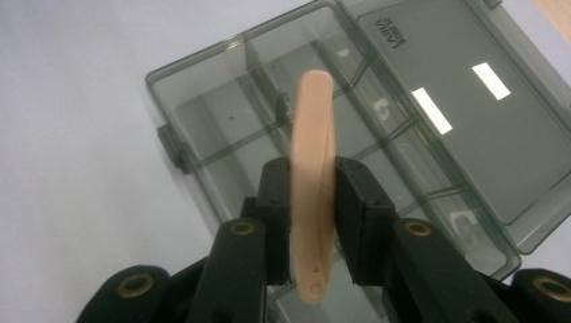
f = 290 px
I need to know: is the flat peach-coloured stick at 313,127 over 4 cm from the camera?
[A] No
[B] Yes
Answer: B
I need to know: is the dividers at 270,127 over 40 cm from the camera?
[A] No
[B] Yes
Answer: A
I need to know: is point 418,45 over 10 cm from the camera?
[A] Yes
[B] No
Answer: A
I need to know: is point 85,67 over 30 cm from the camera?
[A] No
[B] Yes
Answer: A
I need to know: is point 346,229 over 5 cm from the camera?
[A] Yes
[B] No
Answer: A
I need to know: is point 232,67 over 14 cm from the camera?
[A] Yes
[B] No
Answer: A
